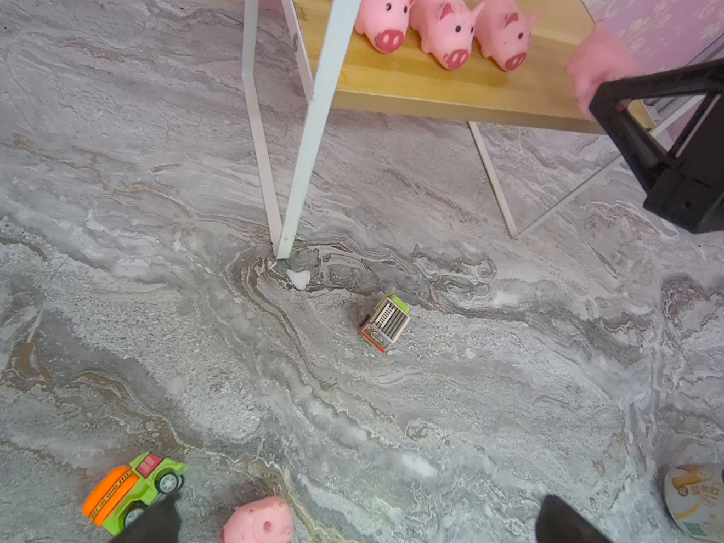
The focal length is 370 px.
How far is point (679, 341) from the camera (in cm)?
47.8
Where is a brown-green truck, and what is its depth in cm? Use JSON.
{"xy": [384, 324], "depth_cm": 29.9}
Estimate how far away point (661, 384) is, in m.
0.44
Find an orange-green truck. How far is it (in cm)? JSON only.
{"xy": [135, 492], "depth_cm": 21.6}
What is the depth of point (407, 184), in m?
0.41
